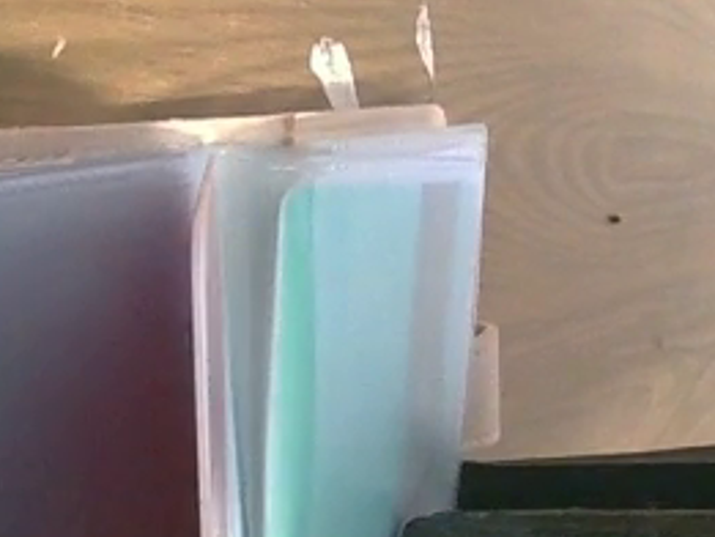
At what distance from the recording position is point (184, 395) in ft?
0.410

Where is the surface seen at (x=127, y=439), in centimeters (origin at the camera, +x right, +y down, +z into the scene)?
(-2.5, 1.9, 11.6)

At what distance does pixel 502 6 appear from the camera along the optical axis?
0.783 ft

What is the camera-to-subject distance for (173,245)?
0.123 meters

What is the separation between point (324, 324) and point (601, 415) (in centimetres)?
18.0

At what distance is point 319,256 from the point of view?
145 millimetres

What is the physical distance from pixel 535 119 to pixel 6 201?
17.5 cm

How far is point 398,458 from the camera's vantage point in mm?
170

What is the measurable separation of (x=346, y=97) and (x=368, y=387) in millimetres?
49

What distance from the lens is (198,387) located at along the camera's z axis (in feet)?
0.401

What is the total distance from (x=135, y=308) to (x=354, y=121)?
0.071 metres

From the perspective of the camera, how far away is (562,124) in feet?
0.901

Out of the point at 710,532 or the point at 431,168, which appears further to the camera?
the point at 431,168

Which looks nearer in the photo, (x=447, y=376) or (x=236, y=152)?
(x=236, y=152)

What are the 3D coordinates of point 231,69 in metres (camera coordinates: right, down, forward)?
(-0.017, -0.026, 0.149)

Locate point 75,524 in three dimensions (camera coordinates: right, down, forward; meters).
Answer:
(-0.030, 0.027, 0.108)

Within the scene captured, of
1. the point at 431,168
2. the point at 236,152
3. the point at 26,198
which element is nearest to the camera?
the point at 26,198

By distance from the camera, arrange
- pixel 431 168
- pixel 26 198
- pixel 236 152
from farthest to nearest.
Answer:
1. pixel 431 168
2. pixel 236 152
3. pixel 26 198

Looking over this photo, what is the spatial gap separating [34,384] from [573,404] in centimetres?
20.4

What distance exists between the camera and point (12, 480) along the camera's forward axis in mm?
100

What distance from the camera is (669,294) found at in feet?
1.242

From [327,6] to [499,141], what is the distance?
7.5 cm

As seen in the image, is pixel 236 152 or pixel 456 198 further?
pixel 456 198
